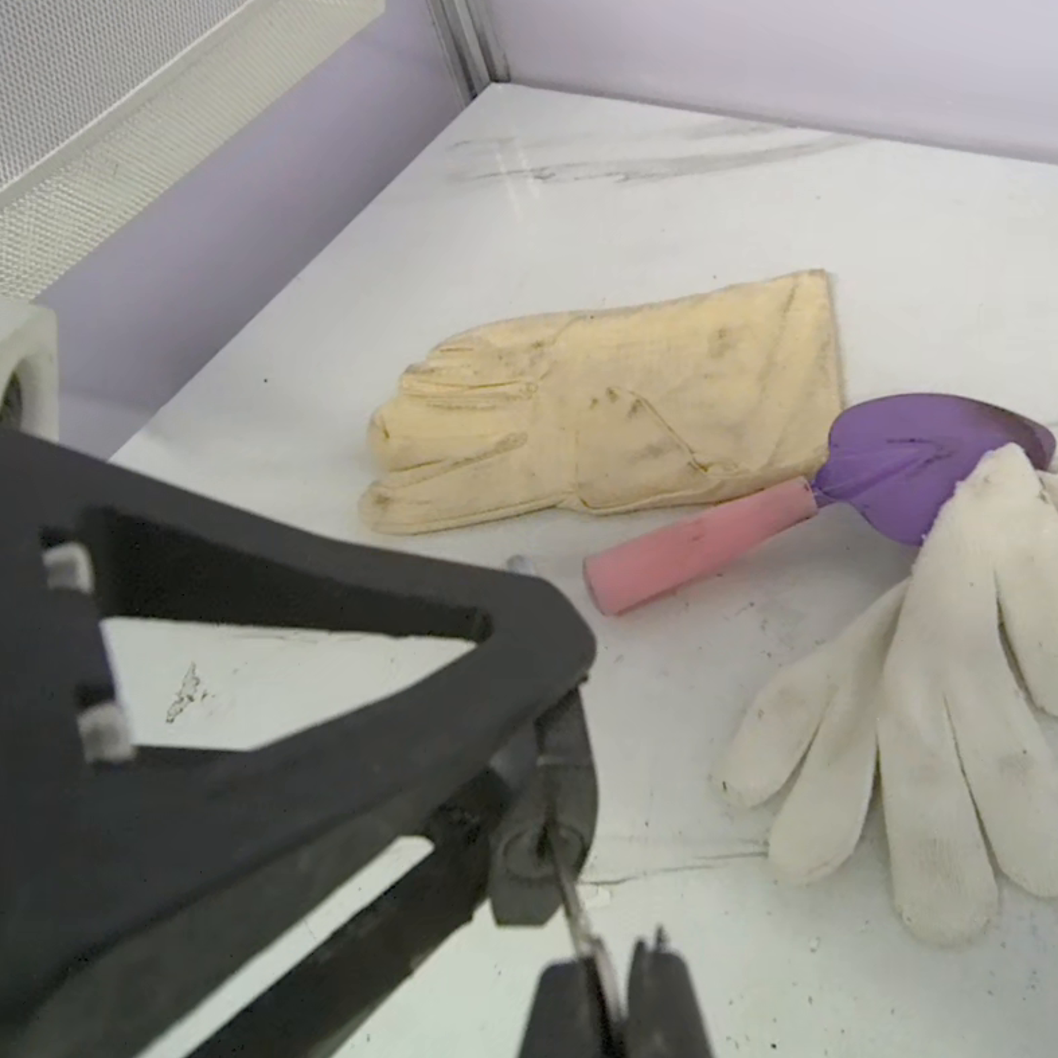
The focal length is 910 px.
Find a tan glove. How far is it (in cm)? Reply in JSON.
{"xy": [613, 406], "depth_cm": 46.1}
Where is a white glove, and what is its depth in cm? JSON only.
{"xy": [936, 711], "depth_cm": 32.5}
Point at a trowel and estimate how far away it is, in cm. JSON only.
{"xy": [918, 460], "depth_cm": 37.8}
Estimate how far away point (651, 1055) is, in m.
0.077
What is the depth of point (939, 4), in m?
0.513
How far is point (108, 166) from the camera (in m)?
0.397
